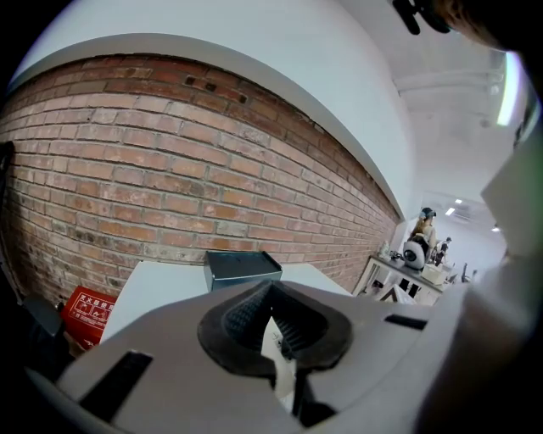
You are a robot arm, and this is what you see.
More than 780 mm between the camera and pixel (x=249, y=153)?
No.
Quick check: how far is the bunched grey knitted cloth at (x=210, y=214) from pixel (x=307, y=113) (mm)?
There isn't a bunched grey knitted cloth in this view.
Let me know the depth of the box at (x=242, y=267). I need it in mm.
396 mm.
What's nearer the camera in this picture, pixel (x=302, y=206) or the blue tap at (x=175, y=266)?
I can't tell, because I don't see any blue tap.
Could you figure out which of pixel (x=245, y=297) and pixel (x=204, y=273) is farther away?
Pixel (x=204, y=273).
